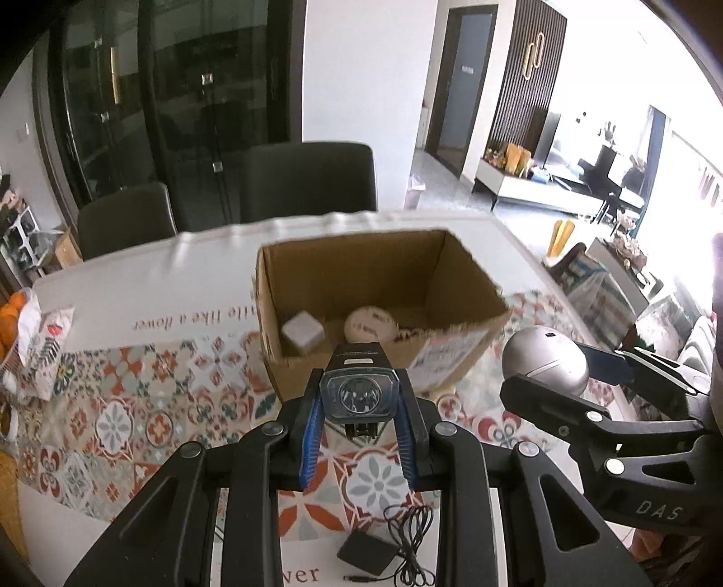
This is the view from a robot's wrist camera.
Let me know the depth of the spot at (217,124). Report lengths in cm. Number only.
104.9
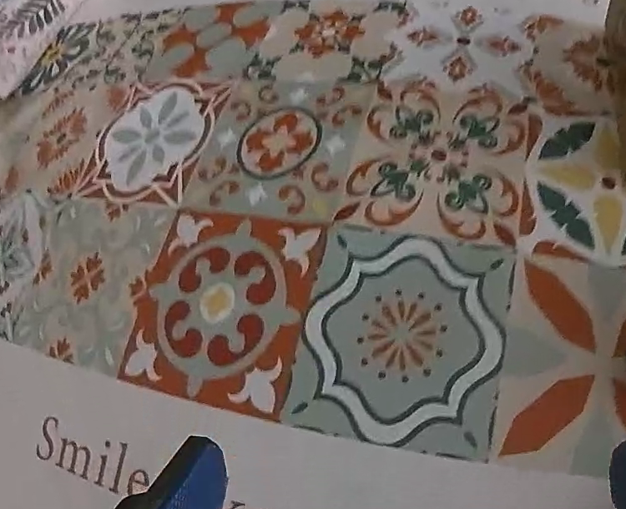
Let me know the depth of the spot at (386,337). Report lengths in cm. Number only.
22.6
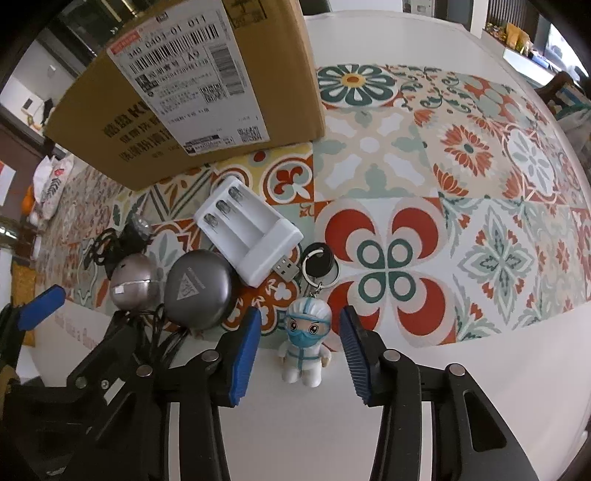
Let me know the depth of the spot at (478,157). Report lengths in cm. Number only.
13.6
